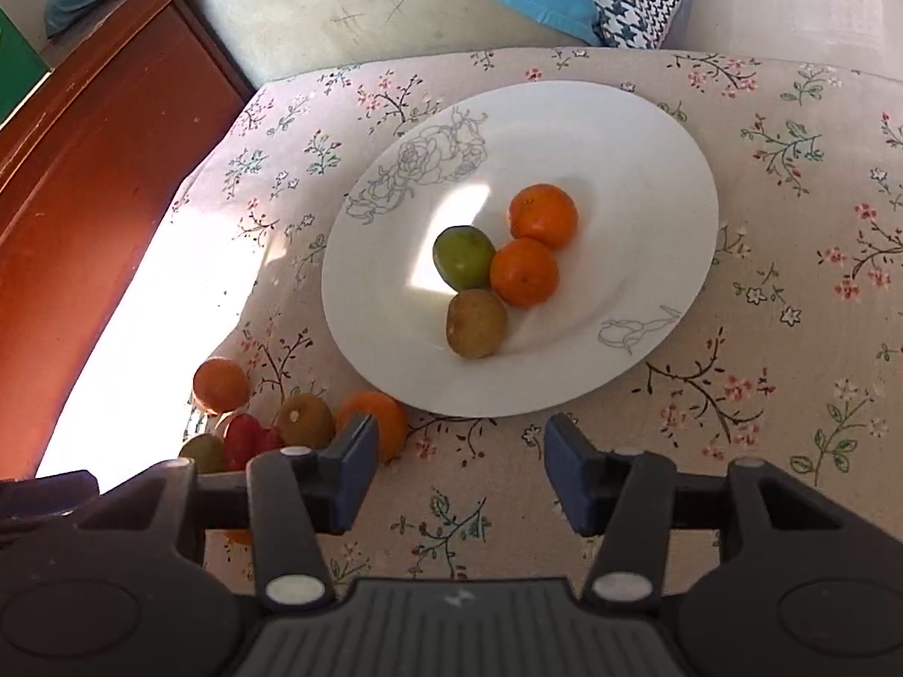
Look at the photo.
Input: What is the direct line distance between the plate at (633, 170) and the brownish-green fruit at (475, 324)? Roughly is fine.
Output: roughly 12 cm
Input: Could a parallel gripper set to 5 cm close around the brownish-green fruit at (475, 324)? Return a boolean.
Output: true
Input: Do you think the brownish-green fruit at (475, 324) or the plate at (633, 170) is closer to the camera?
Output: the brownish-green fruit
